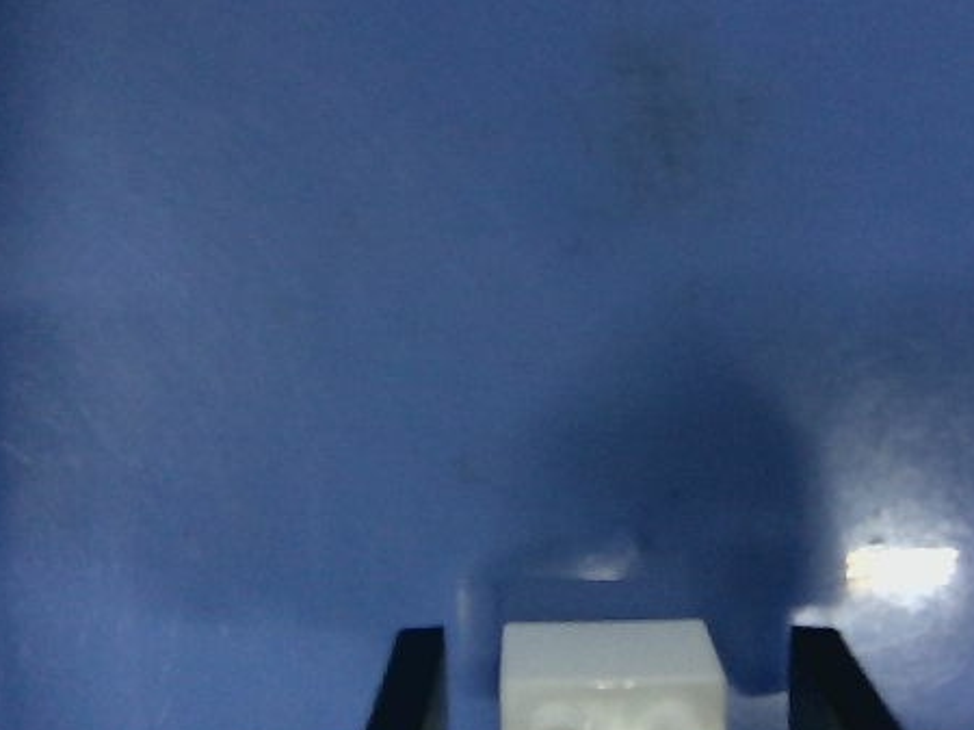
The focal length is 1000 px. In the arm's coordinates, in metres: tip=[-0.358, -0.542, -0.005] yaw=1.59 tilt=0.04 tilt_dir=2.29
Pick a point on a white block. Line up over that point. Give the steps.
White block: at (613, 707)
Going straight down, the gripper lands at: (626, 672)
Gap right in the picture ≈ -0.004 m
Gap up in the picture ≈ 0.002 m
Picture right, in the arm's axes = (cos(yaw), sin(yaw)) = (cos(1.59), sin(1.59)) = (-0.019, 1.000)
Picture up, in the arm's axes = (-sin(yaw), cos(yaw)) = (-1.000, -0.019)
Move = gap right × picture right + gap up × picture up = -0.004 × (-0.019, 1.000) + 0.002 × (-1.000, -0.019) = (-0.002, -0.004) m
New position = tip + move = (-0.358, -0.542) + (-0.002, -0.004) = (-0.360, -0.546) m
Distance to move = √((-0.002)² + (-0.004)²) = 0.004 m
Lined up before moving (within 0.02 m)? 0.004 < 0.02, so yes
